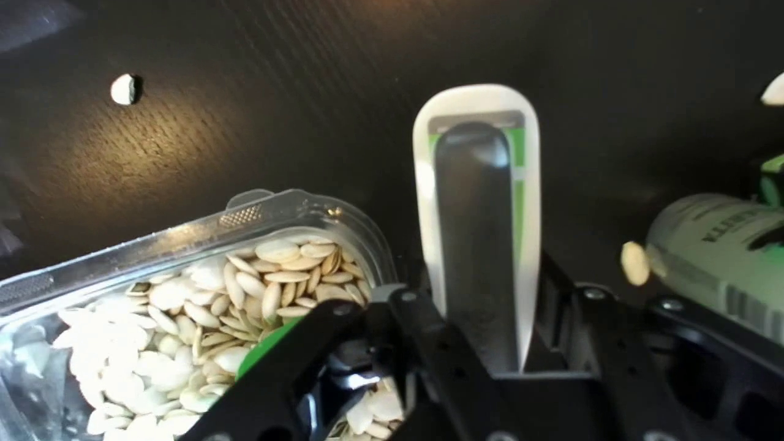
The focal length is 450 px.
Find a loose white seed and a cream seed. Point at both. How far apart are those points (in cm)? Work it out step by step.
Loose white seed: at (124, 90), depth: about 21.7 cm
Cream seed: at (634, 264), depth: about 21.8 cm
Difference in the image plane: about 26.0 cm
Depth difference = 21.8 - 21.7 = 0.1 cm
Distance = sqrt(difference in the image plane^2 + depth difference^2) = sqrt(26.0^2 + 0.1^2) = 26.0 cm
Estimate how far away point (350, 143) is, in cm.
21.5
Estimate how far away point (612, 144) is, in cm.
20.7
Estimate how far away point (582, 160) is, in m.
0.209
